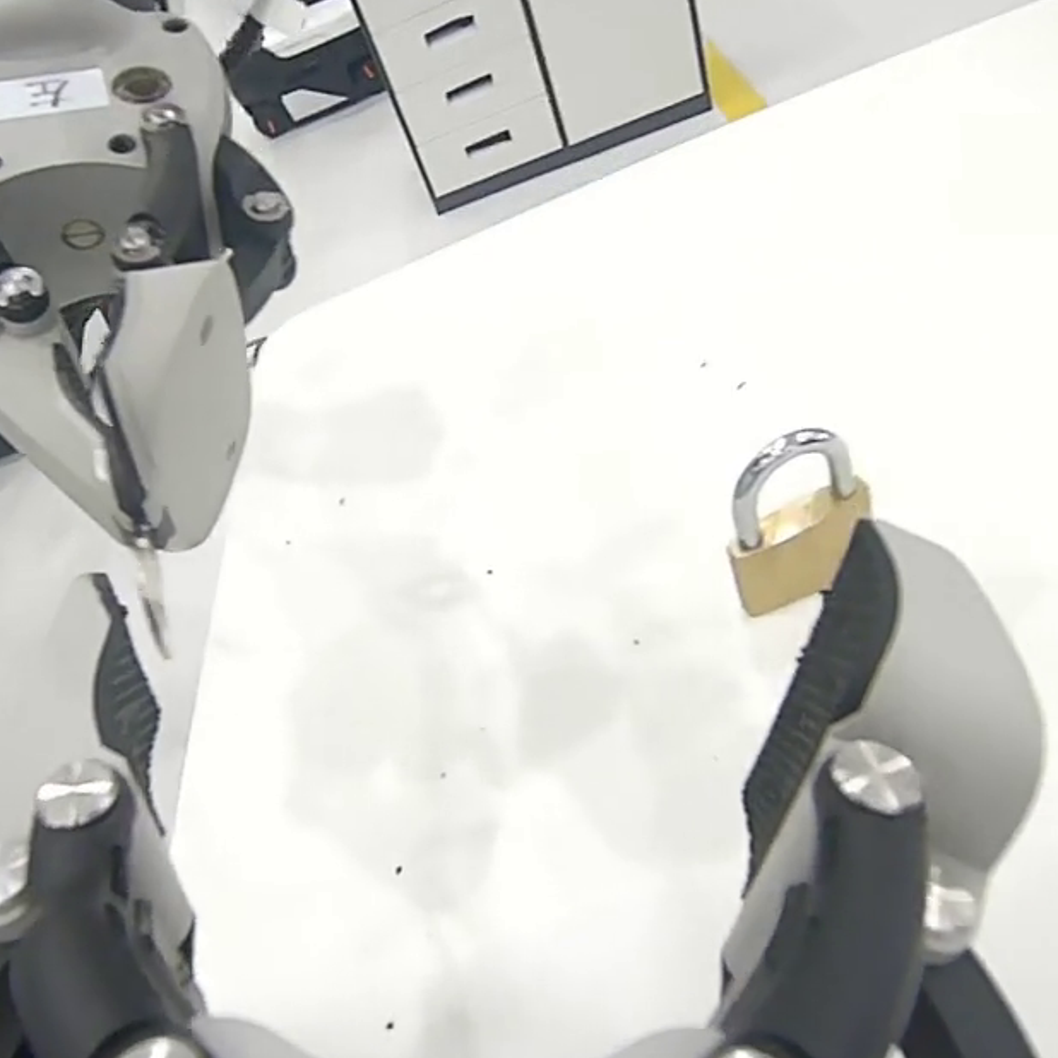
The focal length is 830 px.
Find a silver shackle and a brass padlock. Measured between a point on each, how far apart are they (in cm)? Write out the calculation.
Silver shackle: at (810, 442), depth ≈ 23.0 cm
Brass padlock: at (788, 555), depth ≈ 25.0 cm
Difference across the image ≈ 3.2 cm
Depth difference = 25.0 - 23.0 = 2.0 cm
Total distance = √(difference across the image² + depth difference²) = √(3.2² + 2.0²) = 3.8 cm
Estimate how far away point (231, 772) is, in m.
0.314
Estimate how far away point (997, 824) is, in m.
0.077
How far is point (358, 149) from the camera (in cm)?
290.1
